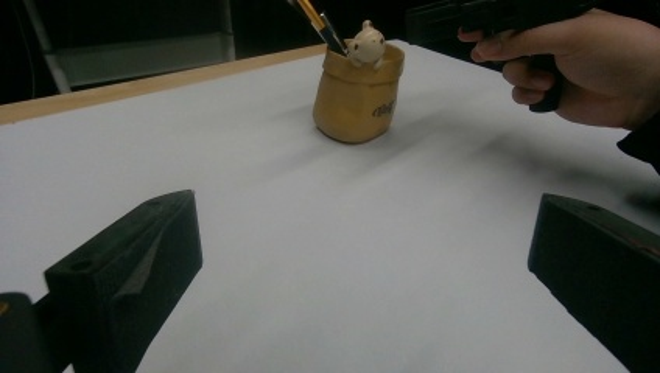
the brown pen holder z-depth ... 303 mm
